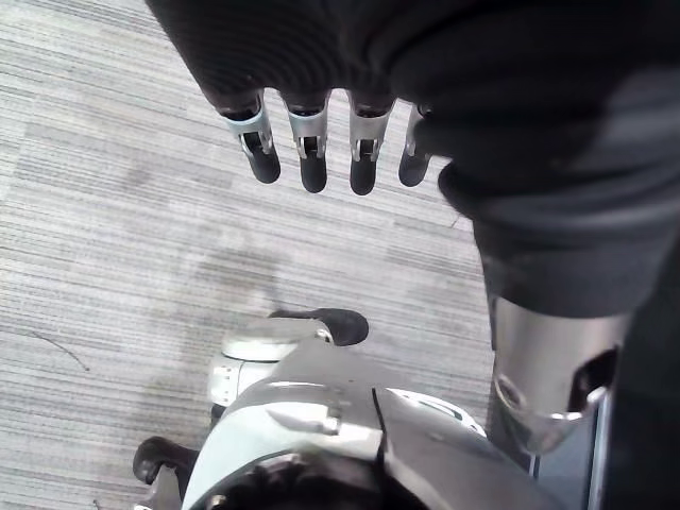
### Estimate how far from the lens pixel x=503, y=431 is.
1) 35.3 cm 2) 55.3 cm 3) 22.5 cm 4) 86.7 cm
2)

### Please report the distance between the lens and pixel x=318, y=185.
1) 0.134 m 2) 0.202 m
2)

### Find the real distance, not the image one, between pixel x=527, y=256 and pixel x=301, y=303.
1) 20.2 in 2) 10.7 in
1)

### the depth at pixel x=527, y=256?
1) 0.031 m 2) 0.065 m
2)

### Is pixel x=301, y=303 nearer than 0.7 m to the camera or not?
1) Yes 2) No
1)

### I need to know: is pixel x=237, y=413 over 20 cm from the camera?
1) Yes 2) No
2)

